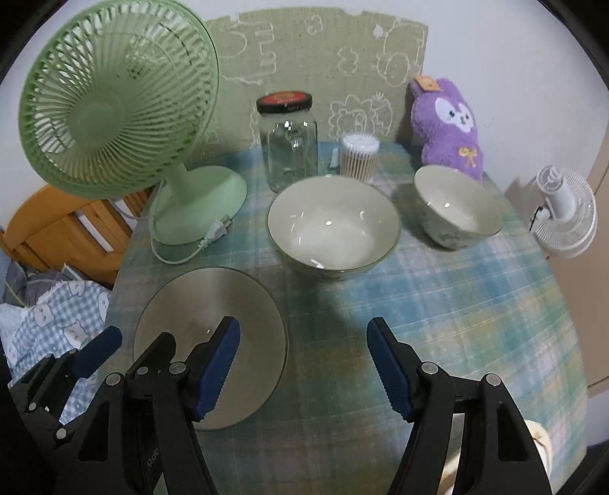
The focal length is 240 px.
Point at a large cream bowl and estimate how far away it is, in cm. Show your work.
Pixel: (333, 229)
Opposite edges: (324, 176), (343, 272)
Apparent size = √((343 - 324)² + (272 - 176)²) = 98 px
True size ≈ 10.6 cm
Depth = focal length · true size / apparent size = 240 · 10.6 / 98 = 26.0 cm
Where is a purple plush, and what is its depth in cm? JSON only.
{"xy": [449, 126], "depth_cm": 27.2}
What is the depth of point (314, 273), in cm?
19.4
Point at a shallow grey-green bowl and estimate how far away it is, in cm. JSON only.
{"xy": [209, 305], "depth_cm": 18.4}
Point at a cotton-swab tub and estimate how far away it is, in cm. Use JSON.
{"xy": [360, 156], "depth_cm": 29.2}
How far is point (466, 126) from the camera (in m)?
0.27
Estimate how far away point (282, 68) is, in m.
0.28
